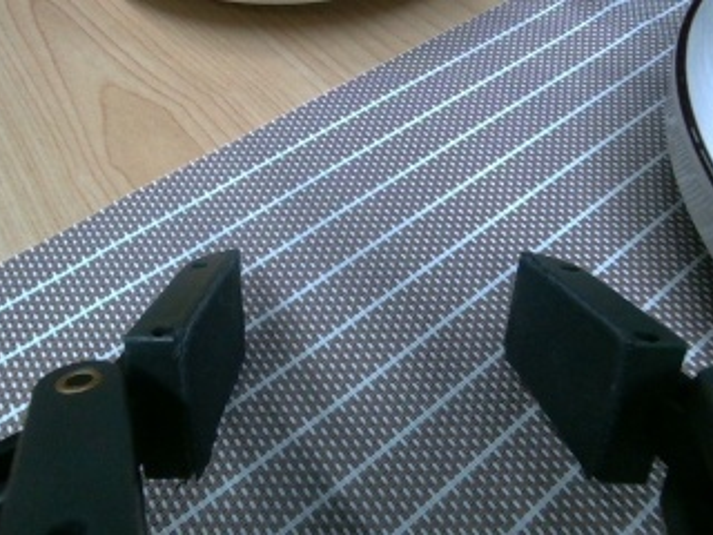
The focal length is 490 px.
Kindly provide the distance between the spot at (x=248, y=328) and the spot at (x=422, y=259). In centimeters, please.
4.4cm
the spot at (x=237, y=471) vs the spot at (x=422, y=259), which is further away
the spot at (x=422, y=259)
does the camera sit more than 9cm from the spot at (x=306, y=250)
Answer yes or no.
yes
